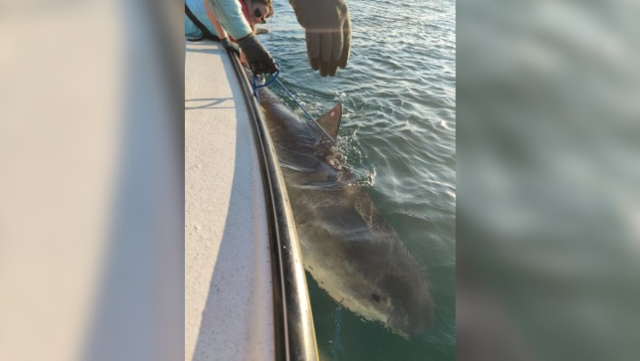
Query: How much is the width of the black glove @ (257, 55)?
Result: 10 cm
